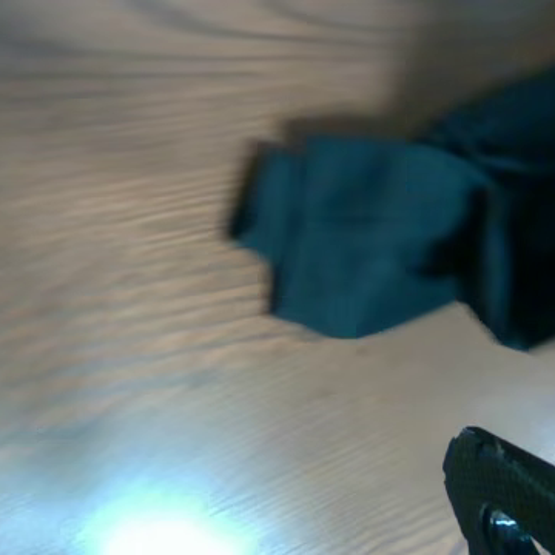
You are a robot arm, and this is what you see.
1. The black garment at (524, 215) — how far ahead of the fingertips along the approach axis? Report lengths in cm. Leave out the unit.
30.1
2. Left/right offset of the black garment with respect to the end effector? Report lengths in cm.
24.5 right
